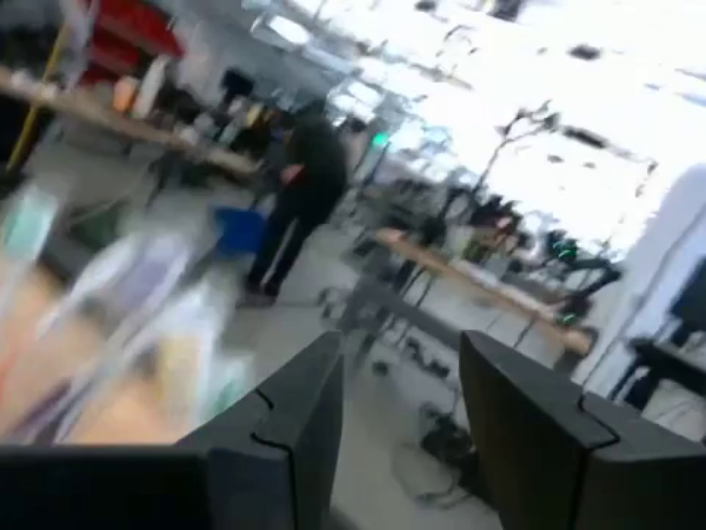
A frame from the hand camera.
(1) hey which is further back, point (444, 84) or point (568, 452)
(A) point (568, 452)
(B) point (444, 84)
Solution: (B)
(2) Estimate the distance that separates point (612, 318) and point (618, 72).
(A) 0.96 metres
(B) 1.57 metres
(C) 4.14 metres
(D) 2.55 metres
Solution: (B)
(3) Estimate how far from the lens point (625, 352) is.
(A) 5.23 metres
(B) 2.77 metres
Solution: (B)
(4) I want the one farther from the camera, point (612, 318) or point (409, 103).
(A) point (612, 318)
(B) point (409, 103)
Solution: (B)
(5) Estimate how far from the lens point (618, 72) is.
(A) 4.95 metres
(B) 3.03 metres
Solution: (B)
